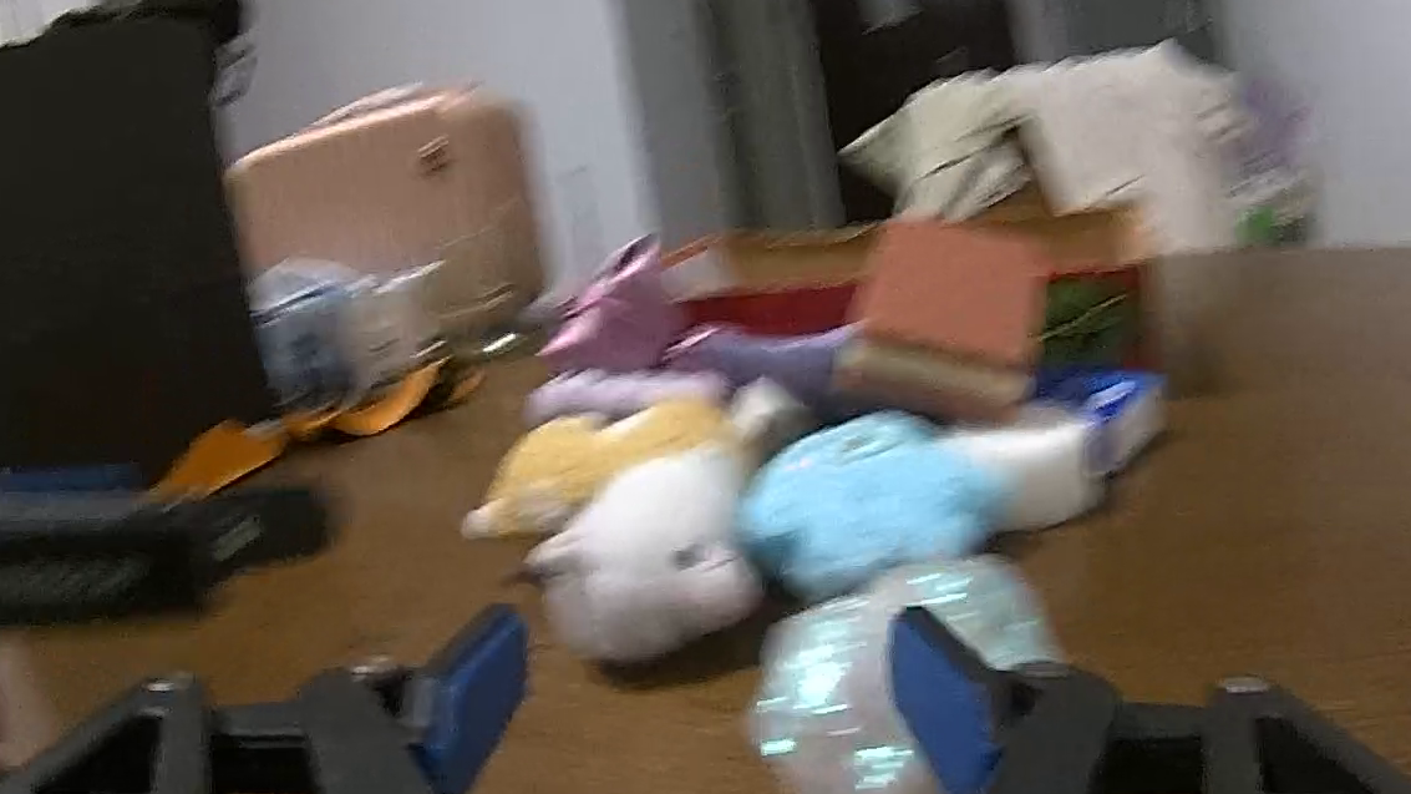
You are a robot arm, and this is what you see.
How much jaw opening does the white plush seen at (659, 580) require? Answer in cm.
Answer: 7
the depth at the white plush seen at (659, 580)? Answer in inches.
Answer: 11
